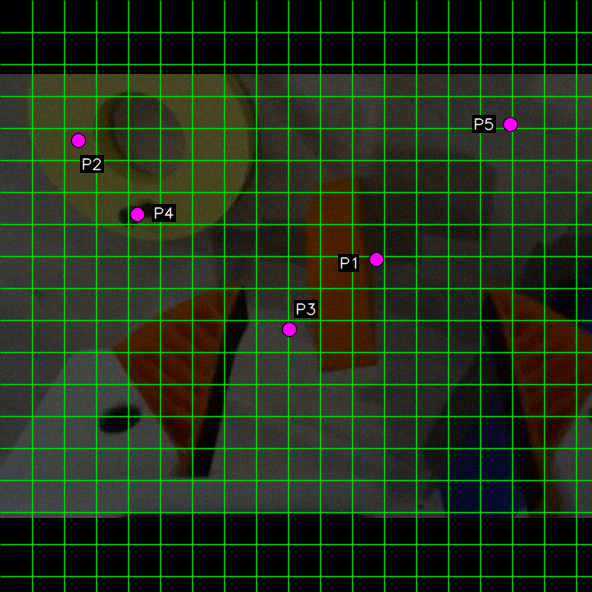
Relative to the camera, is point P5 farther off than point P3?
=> nope
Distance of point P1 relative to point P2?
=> Somewhere around 14 cm.
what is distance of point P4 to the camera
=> I'd say 22 cm.
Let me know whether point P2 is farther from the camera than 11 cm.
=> yep
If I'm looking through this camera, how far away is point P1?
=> Roughly 25 cm.
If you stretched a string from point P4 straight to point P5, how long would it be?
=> 16 cm or so.
